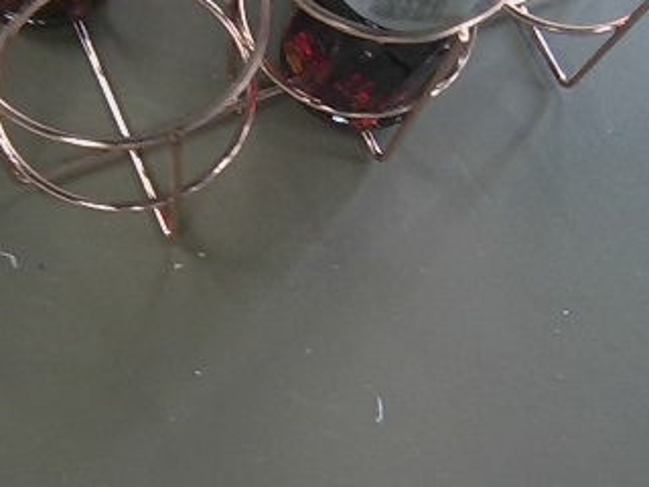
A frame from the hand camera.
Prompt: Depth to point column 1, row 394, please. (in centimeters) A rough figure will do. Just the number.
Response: 33

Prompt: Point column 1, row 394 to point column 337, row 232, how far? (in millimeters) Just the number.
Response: 136

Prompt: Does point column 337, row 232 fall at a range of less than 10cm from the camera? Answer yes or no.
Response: no

